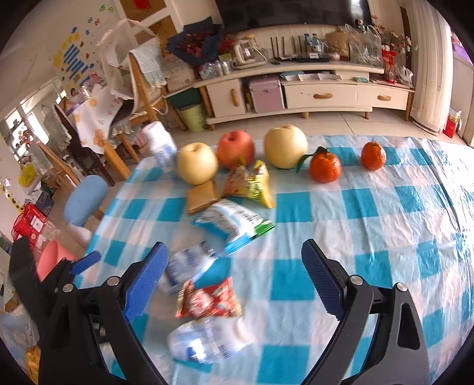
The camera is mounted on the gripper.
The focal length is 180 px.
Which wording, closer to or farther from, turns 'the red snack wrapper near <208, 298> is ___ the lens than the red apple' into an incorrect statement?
Farther from
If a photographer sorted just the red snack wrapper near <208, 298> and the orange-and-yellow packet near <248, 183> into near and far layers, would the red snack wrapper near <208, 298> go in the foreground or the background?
The foreground
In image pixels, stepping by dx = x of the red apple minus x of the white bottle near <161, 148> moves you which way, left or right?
Right
